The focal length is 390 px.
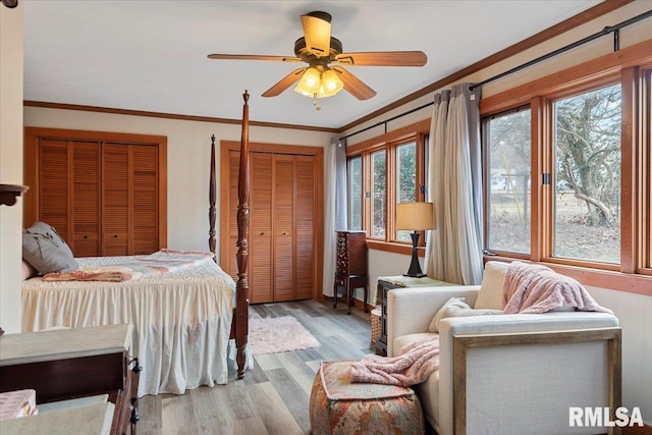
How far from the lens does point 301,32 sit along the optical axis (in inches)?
106

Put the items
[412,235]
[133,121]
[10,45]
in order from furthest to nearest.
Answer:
[133,121]
[412,235]
[10,45]

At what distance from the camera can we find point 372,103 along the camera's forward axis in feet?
14.4

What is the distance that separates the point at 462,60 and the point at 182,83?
8.25 feet

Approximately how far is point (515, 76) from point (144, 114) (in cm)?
412

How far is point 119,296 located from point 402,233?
2921mm

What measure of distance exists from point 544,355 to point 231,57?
2262mm

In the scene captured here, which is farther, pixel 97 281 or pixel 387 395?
pixel 97 281

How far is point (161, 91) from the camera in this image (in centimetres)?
395

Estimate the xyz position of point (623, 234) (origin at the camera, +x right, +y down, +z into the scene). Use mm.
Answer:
(1685, 98, 2197)

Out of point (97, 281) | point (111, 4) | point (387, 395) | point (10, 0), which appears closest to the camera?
point (10, 0)

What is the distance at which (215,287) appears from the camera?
2.91m

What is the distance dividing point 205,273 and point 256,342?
41.2 inches

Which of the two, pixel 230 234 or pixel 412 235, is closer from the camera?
pixel 412 235

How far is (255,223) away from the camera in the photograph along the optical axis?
536cm

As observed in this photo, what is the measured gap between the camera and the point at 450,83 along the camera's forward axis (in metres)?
3.47

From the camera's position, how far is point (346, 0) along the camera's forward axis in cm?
225

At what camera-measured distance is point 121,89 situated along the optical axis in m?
3.90

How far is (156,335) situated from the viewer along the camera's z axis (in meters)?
2.75

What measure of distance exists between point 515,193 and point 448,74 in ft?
3.98

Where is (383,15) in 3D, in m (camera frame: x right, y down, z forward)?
(0.36, -1.26, 2.43)

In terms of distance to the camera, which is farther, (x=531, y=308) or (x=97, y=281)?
(x=97, y=281)

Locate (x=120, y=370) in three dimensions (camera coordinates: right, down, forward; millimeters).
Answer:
(-612, 456, 1158)
